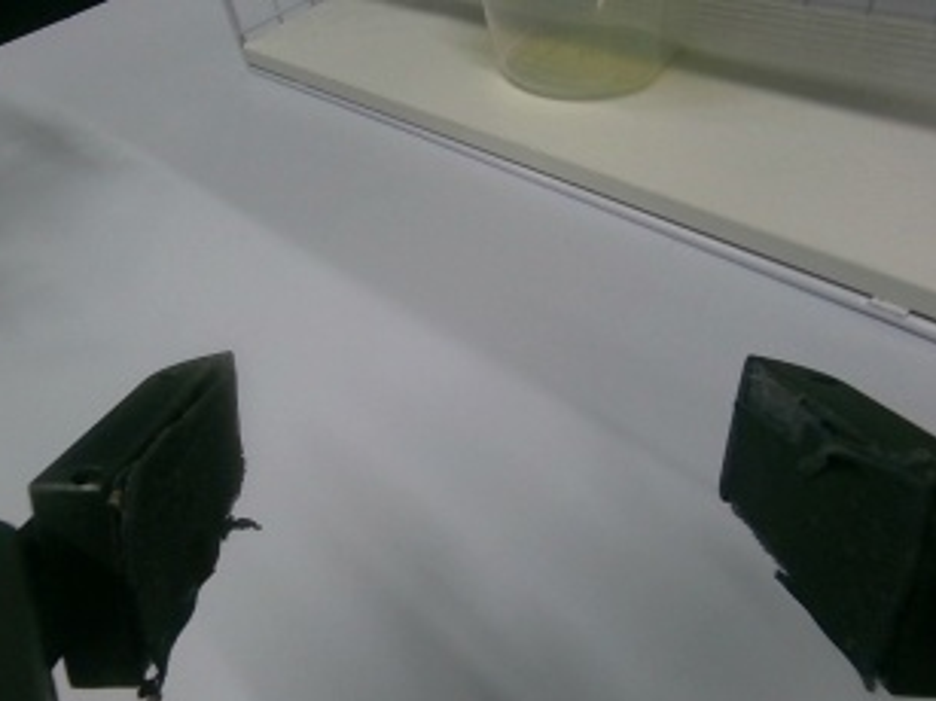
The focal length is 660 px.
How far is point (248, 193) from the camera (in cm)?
29.0
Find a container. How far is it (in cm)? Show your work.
Pixel: (580, 50)
Edge pixels: (495, 48), (672, 48)
Apparent size = 672 - 495 = 177 px
Actual size ≈ 7.1 cm
Distance from the camera = focal length × actual size / apparent size = 660 × 7.1 / 177 = 26.5 cm
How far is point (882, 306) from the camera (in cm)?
19.0
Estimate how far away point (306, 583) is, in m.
0.167
